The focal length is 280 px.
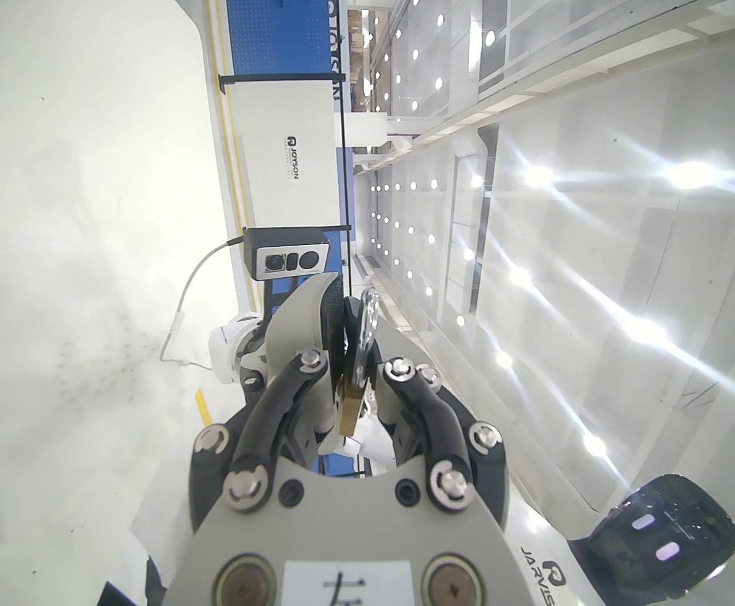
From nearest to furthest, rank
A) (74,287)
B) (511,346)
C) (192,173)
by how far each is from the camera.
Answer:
(74,287), (192,173), (511,346)

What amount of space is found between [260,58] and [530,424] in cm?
551.6

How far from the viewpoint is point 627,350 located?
9.370 feet

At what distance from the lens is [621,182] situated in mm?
2692

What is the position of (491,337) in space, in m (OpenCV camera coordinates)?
(2.271, 0.573, 4.595)

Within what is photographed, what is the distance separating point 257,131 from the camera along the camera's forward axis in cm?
228.7

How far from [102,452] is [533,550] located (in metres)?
0.56

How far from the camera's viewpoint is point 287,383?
85 mm

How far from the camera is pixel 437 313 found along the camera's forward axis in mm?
5812

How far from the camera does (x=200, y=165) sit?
1.568ft

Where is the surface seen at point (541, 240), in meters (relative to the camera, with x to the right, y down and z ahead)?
(2.493, -0.864, 3.640)

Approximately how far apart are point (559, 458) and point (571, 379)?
47.35 inches

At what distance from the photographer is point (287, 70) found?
7.137ft

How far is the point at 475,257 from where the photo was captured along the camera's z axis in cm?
472.9

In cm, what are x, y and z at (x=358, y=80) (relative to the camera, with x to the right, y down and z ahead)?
(2.1, -488.9, 580.9)

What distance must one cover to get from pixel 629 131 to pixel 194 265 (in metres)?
4.07

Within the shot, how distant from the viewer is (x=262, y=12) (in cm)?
199.6

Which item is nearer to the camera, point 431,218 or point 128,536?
point 128,536

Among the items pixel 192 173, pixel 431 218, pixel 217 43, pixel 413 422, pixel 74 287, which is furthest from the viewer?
pixel 431 218

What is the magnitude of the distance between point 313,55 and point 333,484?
9.732ft

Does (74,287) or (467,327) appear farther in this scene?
(467,327)

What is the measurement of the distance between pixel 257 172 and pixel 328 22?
4.335ft

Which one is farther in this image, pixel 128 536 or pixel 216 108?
pixel 216 108
